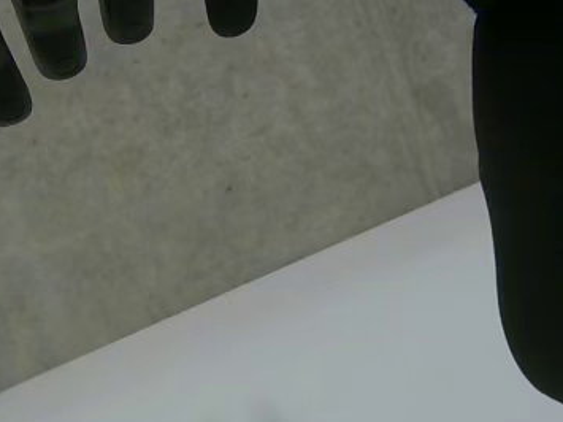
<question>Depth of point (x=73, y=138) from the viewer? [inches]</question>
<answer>24 inches</answer>
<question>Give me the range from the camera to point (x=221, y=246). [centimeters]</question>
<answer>66 centimeters</answer>
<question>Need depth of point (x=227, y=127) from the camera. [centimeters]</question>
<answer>65 centimeters</answer>
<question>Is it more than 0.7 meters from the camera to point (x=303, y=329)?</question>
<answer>no</answer>
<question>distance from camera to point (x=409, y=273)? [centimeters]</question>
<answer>50 centimeters</answer>
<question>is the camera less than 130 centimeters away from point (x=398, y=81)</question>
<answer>yes</answer>
